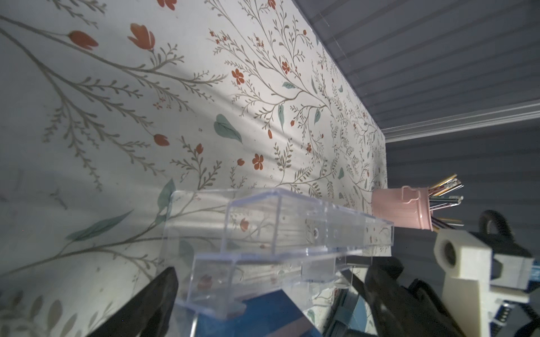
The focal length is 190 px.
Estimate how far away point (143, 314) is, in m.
0.070
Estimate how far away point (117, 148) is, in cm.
11.2
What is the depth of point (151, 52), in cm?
13.0
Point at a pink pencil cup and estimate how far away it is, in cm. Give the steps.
Pixel: (400, 205)
Endpoints: (400, 226), (404, 186)
Size in the image = √((404 - 400)² + (226 - 186)²) = 40 px
Real size ≈ 9.1 cm
Distance = focal length · real size / size in the image = 190 · 9.1 / 40 = 43.2 cm
